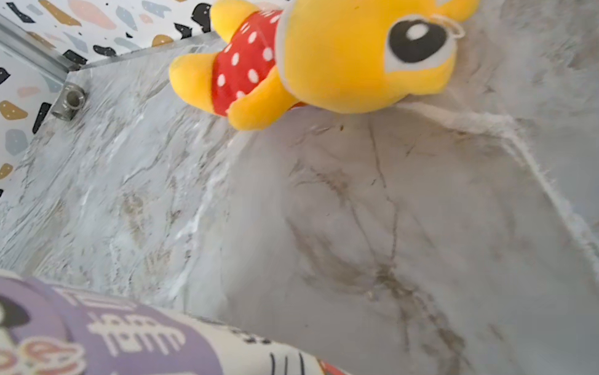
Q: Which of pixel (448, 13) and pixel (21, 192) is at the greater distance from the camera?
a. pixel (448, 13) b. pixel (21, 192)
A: b
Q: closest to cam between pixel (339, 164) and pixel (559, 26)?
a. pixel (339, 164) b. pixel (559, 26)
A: b
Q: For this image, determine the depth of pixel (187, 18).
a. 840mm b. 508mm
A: b
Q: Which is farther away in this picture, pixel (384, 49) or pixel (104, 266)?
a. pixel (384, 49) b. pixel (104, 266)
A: b
